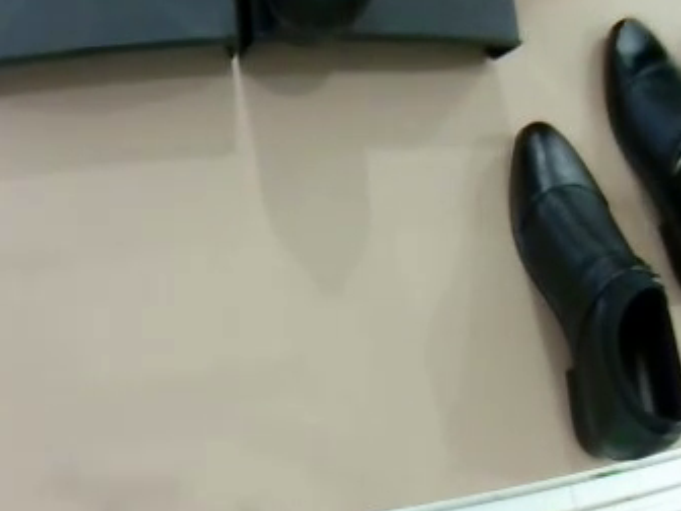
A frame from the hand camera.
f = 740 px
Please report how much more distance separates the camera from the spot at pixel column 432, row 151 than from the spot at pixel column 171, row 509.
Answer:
About 0.125m
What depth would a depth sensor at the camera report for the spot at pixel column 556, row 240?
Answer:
About 0.539m
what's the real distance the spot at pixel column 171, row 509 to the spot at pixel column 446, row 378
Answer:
About 0.220m
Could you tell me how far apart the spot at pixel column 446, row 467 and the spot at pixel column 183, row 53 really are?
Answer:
About 0.376m
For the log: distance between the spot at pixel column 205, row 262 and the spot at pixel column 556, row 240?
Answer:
About 0.259m
